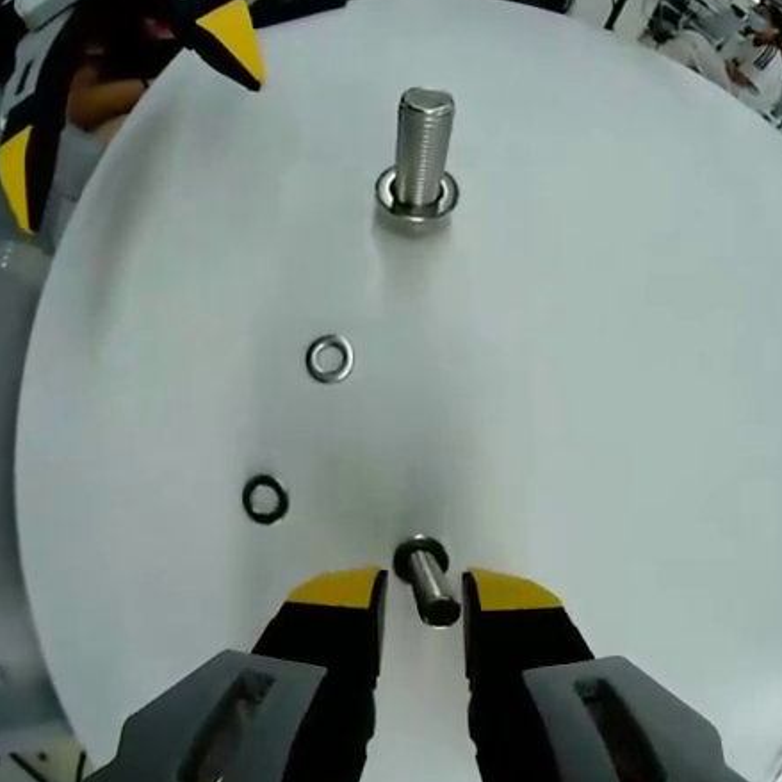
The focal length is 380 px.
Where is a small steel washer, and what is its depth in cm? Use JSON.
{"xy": [330, 376], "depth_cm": 14.4}
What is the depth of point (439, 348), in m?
0.148
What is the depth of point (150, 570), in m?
0.125
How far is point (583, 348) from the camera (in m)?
0.152
